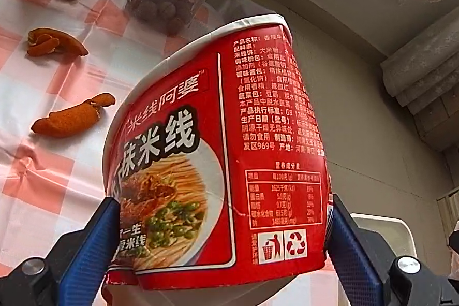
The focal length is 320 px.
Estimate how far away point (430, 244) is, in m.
1.027
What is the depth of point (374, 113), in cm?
128.2
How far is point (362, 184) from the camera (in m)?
0.961
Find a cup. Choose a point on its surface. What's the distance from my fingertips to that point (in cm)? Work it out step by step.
Where the fingertips would meet: pixel (220, 204), depth: about 13.1 cm
Cup: pixel (222, 156), depth: about 8.9 cm
Ahead = object depth - fingertip depth = 8.9 - 13.1 = -4.2 cm
Right of the fingertips: about 0.1 cm
Down from the fingertips: about -2.5 cm
Straight-line distance = sqrt(ahead^2 + right^2 + down^2) = sqrt((-4.2)^2 + 0.1^2 + (-2.5)^2) = 4.9 cm
